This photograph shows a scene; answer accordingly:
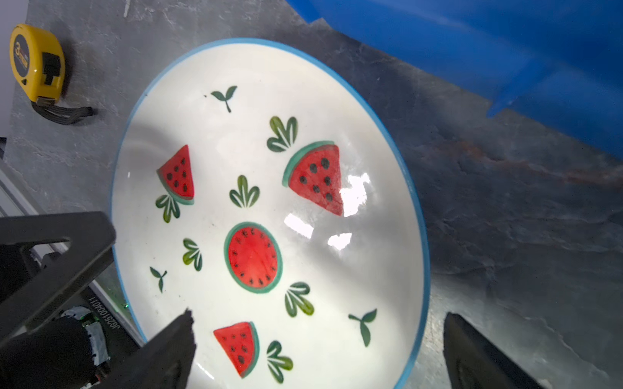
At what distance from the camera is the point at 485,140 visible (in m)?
0.12

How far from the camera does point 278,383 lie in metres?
0.16

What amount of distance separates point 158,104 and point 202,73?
39mm

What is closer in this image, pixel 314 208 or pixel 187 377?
pixel 187 377

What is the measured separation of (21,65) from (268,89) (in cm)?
28.0

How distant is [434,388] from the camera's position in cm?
14.0

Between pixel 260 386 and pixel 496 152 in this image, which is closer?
pixel 496 152

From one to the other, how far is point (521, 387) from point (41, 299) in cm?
16.7

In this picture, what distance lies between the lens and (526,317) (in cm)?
11.9

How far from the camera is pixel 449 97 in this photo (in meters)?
0.12

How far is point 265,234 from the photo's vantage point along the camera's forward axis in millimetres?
150

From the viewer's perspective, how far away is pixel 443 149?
0.13 metres

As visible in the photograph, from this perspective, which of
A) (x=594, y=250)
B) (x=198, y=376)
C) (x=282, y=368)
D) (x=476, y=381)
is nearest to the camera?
(x=476, y=381)

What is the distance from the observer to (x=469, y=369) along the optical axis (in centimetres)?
8.1

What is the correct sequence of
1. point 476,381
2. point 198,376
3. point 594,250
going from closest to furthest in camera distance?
point 476,381
point 594,250
point 198,376

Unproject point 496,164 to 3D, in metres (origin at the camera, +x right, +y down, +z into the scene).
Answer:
(0.087, -0.013, 0.118)

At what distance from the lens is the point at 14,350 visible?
0.21m

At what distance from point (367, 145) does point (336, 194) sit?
29 millimetres

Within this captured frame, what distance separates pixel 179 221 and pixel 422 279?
0.503ft

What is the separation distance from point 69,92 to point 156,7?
0.14m

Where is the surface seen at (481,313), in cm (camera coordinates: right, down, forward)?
(8.4, 5.4, 12.7)

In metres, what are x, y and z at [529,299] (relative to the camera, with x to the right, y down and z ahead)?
(0.100, 0.045, 0.118)
